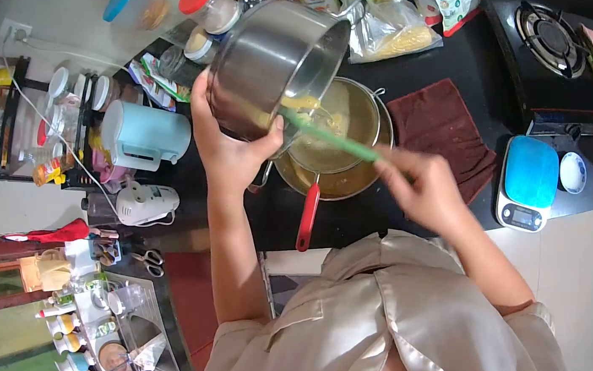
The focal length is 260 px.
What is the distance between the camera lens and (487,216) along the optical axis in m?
0.44

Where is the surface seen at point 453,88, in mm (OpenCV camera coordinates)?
(342, -223, 474)

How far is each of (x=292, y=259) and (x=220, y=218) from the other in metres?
1.18

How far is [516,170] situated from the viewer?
1.304ft

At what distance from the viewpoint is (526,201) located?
38.4cm

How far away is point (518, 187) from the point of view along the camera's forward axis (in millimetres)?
393

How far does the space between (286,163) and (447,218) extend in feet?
1.09

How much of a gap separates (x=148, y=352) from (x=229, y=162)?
1.13 meters

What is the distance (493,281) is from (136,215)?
809 mm

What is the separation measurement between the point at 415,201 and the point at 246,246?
0.695 ft

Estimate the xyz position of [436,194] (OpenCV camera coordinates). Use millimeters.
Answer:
(154, 8, 258)

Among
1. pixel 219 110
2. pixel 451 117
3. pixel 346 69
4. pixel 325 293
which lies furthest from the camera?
pixel 346 69

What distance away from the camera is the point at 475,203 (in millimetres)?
459

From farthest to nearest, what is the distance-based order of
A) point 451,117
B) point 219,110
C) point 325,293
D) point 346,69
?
point 346,69 → point 451,117 → point 219,110 → point 325,293

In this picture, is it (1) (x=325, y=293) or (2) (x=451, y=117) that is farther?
(2) (x=451, y=117)

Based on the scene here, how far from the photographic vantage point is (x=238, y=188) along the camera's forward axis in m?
0.29

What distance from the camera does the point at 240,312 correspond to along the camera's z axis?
12.62 inches

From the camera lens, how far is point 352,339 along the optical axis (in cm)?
19.3

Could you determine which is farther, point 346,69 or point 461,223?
point 346,69

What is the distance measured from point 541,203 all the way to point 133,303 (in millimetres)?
1447

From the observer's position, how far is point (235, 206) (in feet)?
0.99

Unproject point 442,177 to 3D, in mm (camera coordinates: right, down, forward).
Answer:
(161, -10, 257)
